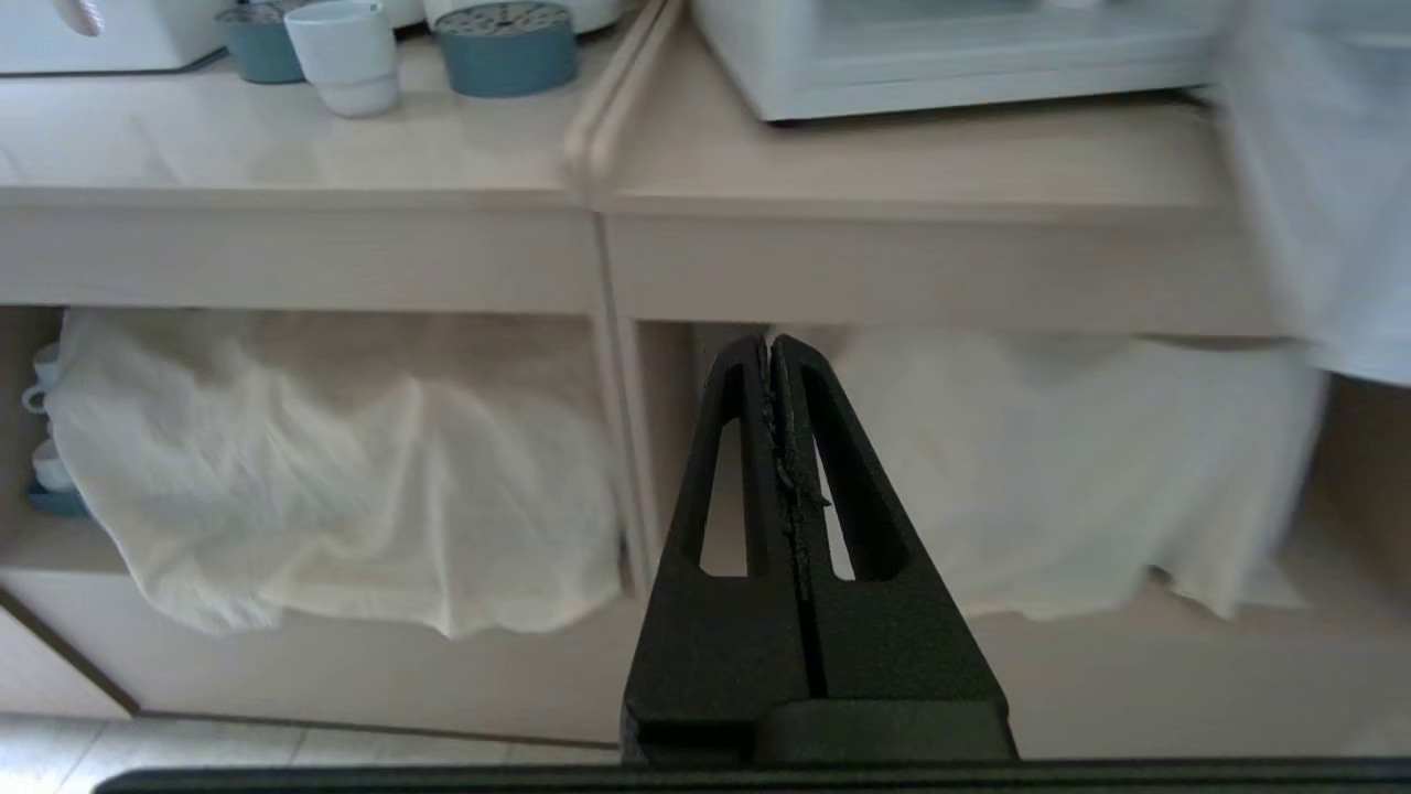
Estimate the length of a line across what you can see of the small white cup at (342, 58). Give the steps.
True span ≈ 7.4 cm
Endpoints: (303, 73), (394, 39)
Span in the image = √((394 - 303)² + (73 - 39)²) = 97 px
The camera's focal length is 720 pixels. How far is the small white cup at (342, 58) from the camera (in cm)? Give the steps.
Depth = focal length · true span / span in the image = 720 · 7.4 / 97 = 54.9 cm
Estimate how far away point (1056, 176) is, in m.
0.462
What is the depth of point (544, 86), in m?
0.603
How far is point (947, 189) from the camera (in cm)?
45.2
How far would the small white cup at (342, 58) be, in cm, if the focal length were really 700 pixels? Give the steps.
Depth = focal length · true span / span in the image = 700 · 7.4 / 97 = 53.4 cm
